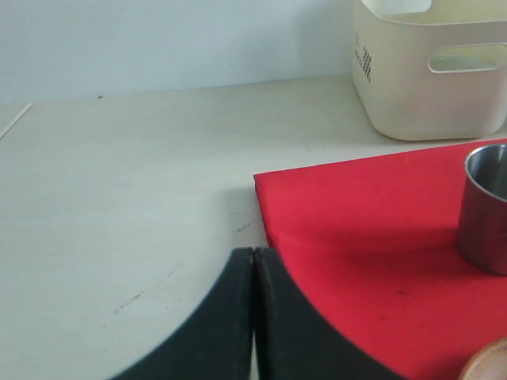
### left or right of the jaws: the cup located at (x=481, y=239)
Right.

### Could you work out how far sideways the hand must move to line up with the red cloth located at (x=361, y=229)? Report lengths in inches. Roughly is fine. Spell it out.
Right by four inches.

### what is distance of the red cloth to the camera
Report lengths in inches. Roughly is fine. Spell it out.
Fourteen inches.

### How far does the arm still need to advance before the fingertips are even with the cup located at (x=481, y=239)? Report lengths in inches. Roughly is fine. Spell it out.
Six inches.

